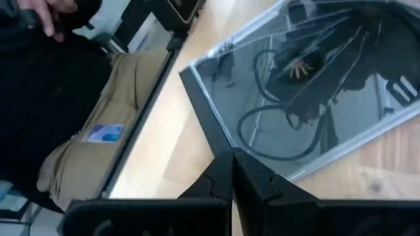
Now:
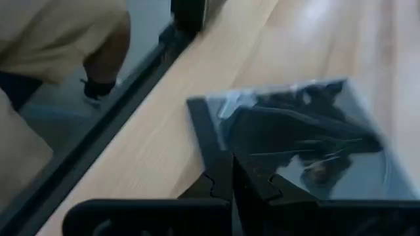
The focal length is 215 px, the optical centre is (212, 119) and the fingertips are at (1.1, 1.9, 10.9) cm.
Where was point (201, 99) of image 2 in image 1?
[188, 68]
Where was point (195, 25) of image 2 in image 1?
[184, 28]
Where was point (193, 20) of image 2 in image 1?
[179, 25]
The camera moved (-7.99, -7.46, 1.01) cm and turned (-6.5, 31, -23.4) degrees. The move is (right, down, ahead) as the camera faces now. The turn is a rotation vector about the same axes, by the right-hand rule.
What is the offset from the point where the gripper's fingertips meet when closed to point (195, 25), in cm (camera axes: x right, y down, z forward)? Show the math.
Same point in image 1: (184, 28)
Lens distortion: small
Corrected for the turn = (184, 28) rotated by (6.5, -31, 23.4) degrees = (101, -57)
Shift in x = 101 - 195 = -94 px
Pixels from centre = 101 - 212 = -111 px
Depth = (focal length * move right - pixels from centre * move ahead) / shift = (215 * (-7.99) - (-111) * 1.01) / (-94) = (-1717.85 - (-112.11)) / (-94) = -1605.74 / (-94) = 17.1 cm
Right of the camera = (x - centre x) * depth / focal length = (195 - 212) * 17.1 / 215 = -1.4 cm
Down from the camera = (y - centre y) * depth / focal length = (25 - 119) * 17.1 / 215 = -7.5 cm
From the fingertips = (right, down, depth) - fingertips = (-1.4, -7.5, 17.1) - (1.1, 1.9, 10.9) = (-2.5, -9.4, 6.2) cm
Is that point where the fingertips would close? no
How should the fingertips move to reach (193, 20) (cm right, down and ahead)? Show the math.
Same point in image 1: (179, 25)
Lens distortion: small
Corrected for the turn = (179, 25) rotated by (6.5, -31, 23.4) degrees = (96, -65)
Shift in x = 96 - 193 = -97 px
Pixels from centre = 96 - 212 = -116 px
Depth = (focal length * move right - pixels from centre * move ahead) / shift = (215 * (-7.99) - (-116) * 1.01) / (-97) = (-1717.85 - (-117.16)) / (-97) = -1600.69 / (-97) = 16.5 cm
Right of the camera = (x - centre x) * depth / focal length = (193 - 212) * 16.5 / 215 = -1.5 cm
Down from the camera = (y - centre y) * depth / focal length = (20 - 119) * 16.5 / 215 = -7.6 cm
From the fingertips = (right, down, depth) - fingertips = (-1.5, -7.6, 16.5) - (1.1, 1.9, 10.9) = (-2.6, -9.5, 5.6) cm
Is that point where the fingertips would close? no
